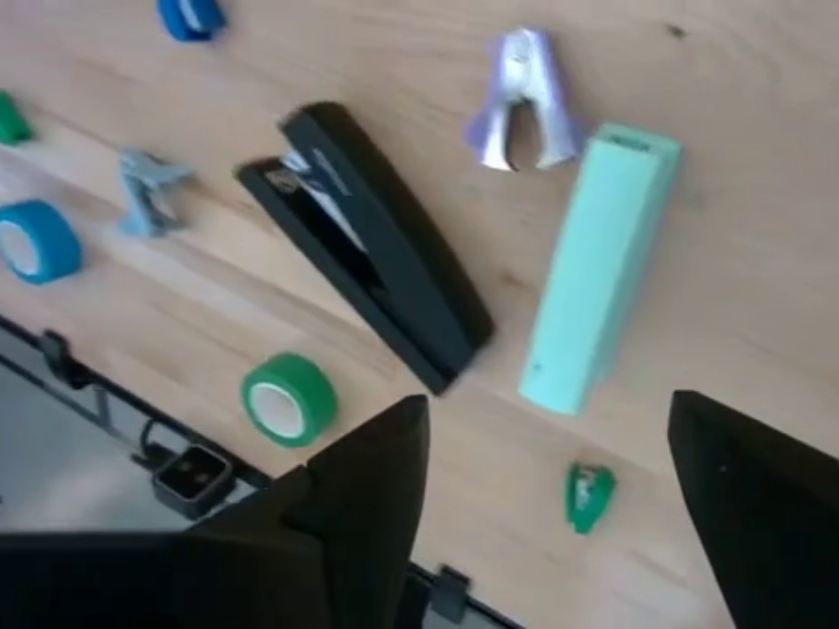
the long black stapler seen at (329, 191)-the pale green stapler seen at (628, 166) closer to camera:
The pale green stapler.
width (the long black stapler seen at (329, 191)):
60mm.
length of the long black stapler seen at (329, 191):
139mm.
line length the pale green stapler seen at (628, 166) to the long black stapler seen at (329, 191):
146mm.
